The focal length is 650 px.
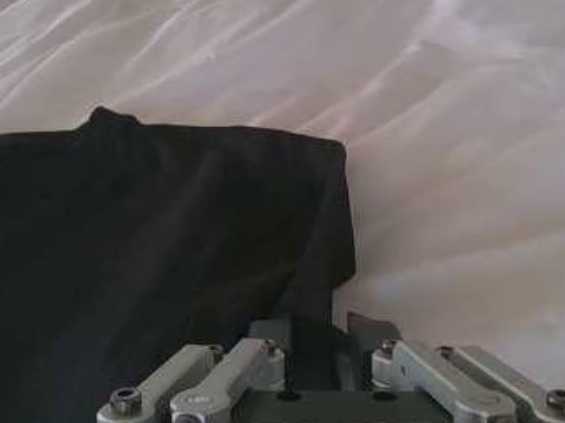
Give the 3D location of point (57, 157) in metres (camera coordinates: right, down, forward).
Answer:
(-0.135, -0.033, 0.392)

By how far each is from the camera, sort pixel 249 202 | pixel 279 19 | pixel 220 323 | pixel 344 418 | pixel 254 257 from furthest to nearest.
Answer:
pixel 279 19 > pixel 249 202 > pixel 254 257 > pixel 220 323 > pixel 344 418

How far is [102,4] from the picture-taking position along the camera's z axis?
2.457ft

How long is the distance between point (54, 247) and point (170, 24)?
0.373 m

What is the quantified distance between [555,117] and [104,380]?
25.4 cm

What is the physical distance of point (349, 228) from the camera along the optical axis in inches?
11.37

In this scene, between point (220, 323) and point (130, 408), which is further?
point (220, 323)

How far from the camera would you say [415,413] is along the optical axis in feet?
0.426

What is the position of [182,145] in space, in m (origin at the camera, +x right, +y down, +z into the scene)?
(-0.058, -0.039, 0.380)

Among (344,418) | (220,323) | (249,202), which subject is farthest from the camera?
(249,202)

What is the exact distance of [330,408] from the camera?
0.132 m

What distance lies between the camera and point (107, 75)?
539 millimetres

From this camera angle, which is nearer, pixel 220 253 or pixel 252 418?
pixel 252 418

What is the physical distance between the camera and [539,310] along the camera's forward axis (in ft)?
0.764

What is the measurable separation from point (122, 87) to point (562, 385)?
15.77 inches

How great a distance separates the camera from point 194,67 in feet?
1.648

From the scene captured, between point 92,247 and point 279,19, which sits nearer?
point 92,247

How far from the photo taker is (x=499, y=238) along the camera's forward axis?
26.9cm

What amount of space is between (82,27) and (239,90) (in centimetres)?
30.5

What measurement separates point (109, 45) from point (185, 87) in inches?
6.85

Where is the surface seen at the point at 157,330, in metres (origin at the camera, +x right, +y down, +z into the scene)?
(-0.047, 0.045, 0.249)

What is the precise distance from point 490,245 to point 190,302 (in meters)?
0.124

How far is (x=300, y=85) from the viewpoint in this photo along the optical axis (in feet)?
1.490
